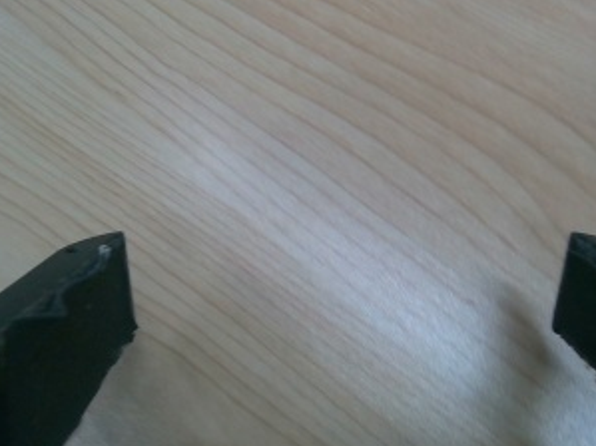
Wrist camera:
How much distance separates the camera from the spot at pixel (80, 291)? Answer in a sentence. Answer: The spot at pixel (80, 291) is at a depth of 7.2 cm.
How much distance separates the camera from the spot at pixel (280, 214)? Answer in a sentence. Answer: The spot at pixel (280, 214) is at a depth of 12.3 cm.
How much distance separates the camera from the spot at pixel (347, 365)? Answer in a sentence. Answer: The spot at pixel (347, 365) is at a depth of 10.7 cm.
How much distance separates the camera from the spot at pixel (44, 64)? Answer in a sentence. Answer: The spot at pixel (44, 64) is at a depth of 15.3 cm.
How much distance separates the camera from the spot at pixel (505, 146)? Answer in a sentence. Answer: The spot at pixel (505, 146) is at a depth of 12.7 cm.
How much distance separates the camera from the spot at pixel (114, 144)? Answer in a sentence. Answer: The spot at pixel (114, 144) is at a depth of 13.7 cm.
